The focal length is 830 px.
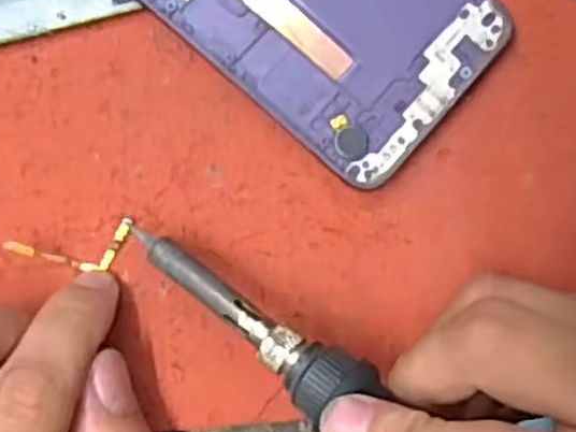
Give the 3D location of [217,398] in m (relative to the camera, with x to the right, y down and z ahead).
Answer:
(-0.020, 0.055, 0.254)

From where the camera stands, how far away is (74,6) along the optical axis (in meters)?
0.257

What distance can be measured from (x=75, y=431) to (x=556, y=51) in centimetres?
18.4

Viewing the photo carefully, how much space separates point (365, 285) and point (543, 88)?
0.283 feet

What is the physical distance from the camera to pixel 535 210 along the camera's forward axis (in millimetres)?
258

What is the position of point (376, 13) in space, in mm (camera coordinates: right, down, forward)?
(28, -63, 256)

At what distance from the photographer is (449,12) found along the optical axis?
25.6cm

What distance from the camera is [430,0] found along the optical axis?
0.256 metres

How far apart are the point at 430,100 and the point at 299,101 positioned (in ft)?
0.134

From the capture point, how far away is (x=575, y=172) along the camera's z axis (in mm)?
260

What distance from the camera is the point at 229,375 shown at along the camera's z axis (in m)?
0.255

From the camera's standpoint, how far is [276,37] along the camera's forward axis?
0.837 feet

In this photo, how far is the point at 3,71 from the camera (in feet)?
0.852

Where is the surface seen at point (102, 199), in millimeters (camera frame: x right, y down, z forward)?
(-55, -5, 258)

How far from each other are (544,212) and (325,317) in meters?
0.078

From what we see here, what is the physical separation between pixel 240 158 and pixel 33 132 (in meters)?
0.061

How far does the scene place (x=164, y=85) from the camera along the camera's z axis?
0.260 metres

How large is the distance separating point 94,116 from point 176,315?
0.213 ft
